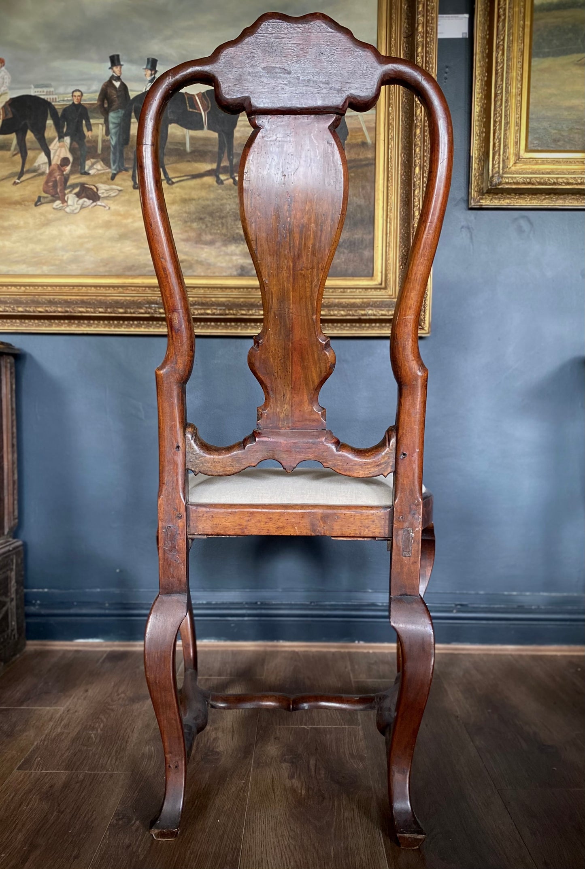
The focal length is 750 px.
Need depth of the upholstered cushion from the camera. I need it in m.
1.075 metres
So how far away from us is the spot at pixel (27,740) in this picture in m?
1.314 metres
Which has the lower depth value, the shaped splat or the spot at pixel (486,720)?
the shaped splat
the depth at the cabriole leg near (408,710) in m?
1.045 metres
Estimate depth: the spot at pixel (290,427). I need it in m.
1.044 metres
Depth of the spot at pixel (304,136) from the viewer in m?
0.983 metres
